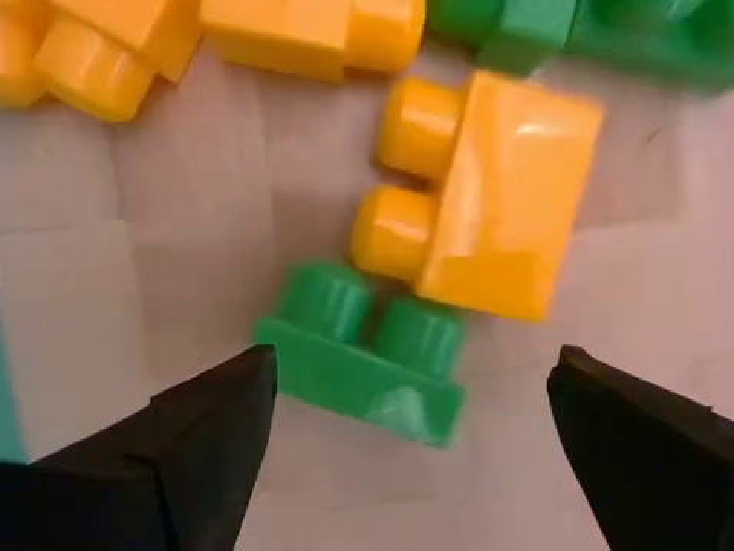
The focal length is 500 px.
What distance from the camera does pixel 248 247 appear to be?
165mm

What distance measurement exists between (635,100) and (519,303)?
0.277 ft

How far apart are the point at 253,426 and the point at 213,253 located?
89 millimetres

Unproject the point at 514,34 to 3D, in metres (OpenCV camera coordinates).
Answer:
(0.042, -0.068, 0.139)

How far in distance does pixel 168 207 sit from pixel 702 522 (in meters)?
0.157

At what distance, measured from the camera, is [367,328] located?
0.542 feet

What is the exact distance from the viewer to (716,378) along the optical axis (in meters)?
0.180

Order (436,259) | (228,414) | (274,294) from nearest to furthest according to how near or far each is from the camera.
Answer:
(228,414), (436,259), (274,294)

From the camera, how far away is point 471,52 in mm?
162

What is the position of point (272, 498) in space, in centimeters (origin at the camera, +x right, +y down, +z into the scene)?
(-3.3, 7.9, 17.5)

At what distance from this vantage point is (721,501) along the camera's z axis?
60 millimetres

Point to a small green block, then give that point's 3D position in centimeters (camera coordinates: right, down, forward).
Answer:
[366, 352], at (0.0, 2.3, 14.7)

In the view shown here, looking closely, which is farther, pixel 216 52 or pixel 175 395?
pixel 216 52

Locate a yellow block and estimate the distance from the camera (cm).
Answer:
(491, 192), 14.2 cm

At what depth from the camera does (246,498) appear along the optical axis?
0.089m

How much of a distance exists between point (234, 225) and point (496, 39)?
0.099m

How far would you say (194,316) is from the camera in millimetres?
166

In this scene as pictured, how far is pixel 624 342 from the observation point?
0.580 feet

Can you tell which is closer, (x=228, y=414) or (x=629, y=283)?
(x=228, y=414)
